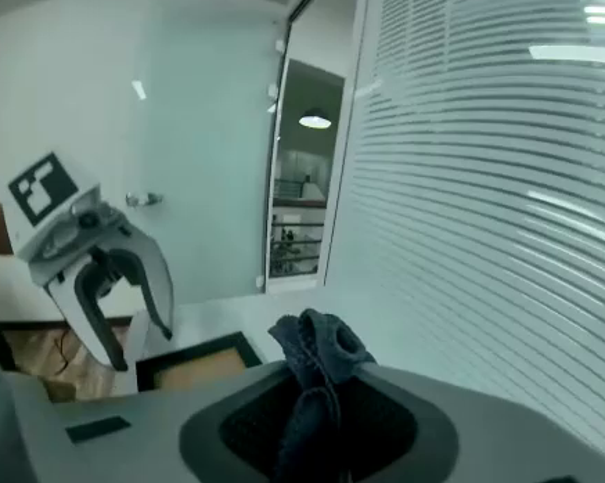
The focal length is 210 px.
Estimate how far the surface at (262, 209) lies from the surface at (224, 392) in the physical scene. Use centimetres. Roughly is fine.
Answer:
They're about 142 centimetres apart.
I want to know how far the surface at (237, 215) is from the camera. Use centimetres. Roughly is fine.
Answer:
138 centimetres, roughly.
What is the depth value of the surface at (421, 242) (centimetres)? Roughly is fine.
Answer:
That's 35 centimetres.
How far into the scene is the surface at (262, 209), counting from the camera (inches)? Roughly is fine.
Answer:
It's about 56 inches away.
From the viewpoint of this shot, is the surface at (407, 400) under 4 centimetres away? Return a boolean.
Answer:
False
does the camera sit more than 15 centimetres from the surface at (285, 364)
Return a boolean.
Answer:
False
